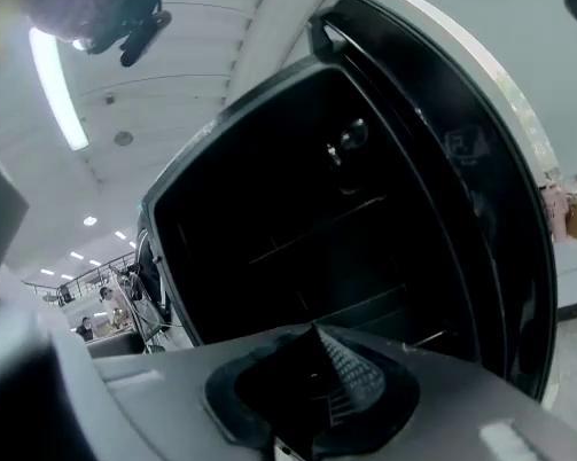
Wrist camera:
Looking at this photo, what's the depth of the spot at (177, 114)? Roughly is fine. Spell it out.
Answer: One hundred seventy-three centimetres
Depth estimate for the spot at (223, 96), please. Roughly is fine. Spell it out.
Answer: One hundred eighty-two centimetres
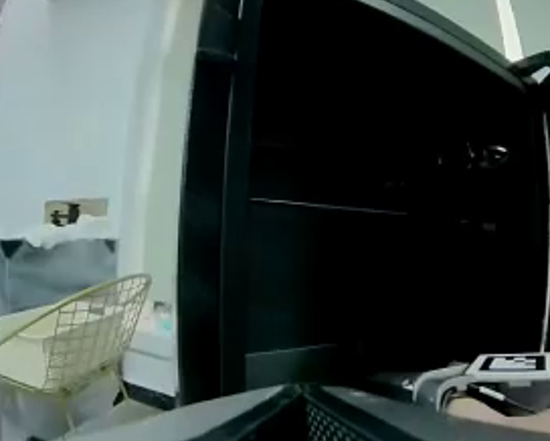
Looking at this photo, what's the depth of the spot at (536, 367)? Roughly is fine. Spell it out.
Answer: Seventeen centimetres
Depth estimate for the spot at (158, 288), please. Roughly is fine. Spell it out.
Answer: One hundred forty-eight centimetres
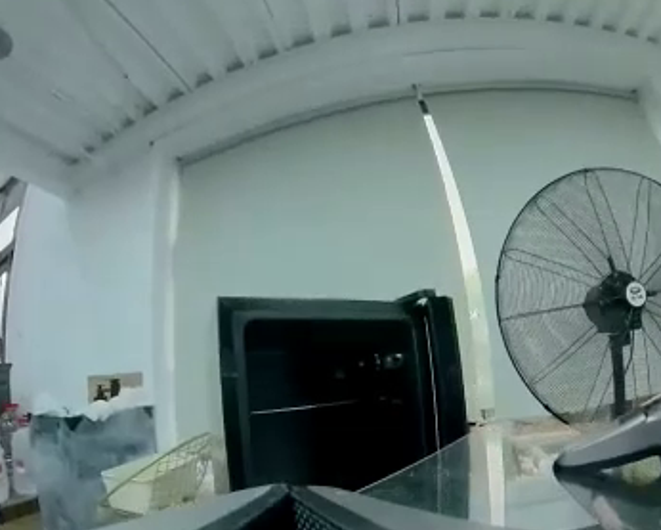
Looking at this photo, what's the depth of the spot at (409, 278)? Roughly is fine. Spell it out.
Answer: One hundred forty-nine centimetres
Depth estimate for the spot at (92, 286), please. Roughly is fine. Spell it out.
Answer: One hundred seventy centimetres
